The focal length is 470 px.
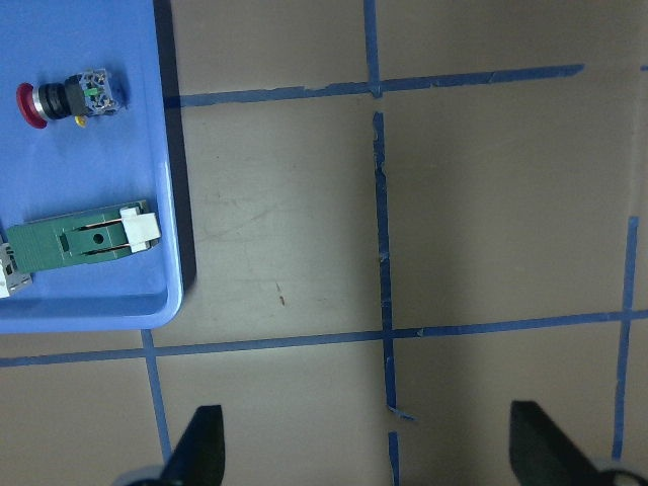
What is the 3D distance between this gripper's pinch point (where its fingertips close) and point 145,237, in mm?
302

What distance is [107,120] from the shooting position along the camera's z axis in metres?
0.42

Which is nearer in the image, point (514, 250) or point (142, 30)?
point (142, 30)

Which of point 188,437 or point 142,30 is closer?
point 188,437

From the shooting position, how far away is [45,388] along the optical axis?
0.48 meters

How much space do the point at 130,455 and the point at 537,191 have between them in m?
0.49

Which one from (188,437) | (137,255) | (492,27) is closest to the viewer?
(188,437)

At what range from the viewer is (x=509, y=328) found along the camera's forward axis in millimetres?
469

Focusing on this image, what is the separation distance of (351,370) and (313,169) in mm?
206

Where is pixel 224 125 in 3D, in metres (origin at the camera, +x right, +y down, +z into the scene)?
(-0.092, -0.107, 0.421)

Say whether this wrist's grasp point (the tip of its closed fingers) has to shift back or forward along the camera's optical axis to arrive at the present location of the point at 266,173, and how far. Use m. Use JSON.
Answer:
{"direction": "forward", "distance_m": 0.271}

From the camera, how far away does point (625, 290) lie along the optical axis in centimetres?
46.1

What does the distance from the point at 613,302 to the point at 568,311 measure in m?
0.04

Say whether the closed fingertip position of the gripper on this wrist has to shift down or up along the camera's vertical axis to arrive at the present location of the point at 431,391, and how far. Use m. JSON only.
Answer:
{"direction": "down", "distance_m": 0.094}

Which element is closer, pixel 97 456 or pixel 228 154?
pixel 228 154

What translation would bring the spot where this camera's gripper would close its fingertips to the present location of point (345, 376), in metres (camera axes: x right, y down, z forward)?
(0.007, 0.077, 0.319)

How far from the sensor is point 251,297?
18.05 inches

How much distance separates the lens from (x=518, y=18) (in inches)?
15.85

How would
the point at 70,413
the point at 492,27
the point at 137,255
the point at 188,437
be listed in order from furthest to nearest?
1. the point at 70,413
2. the point at 137,255
3. the point at 492,27
4. the point at 188,437

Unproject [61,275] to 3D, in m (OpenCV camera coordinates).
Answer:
(-0.254, 0.030, 0.448)

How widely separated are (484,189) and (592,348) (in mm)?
203

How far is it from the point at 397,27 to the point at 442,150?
0.11 meters

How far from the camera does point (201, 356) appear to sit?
1.550 ft

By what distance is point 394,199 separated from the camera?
17.24 inches

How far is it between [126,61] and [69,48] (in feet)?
0.16

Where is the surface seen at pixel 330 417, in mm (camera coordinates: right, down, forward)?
(4, 180, 490)

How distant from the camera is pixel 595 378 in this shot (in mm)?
483
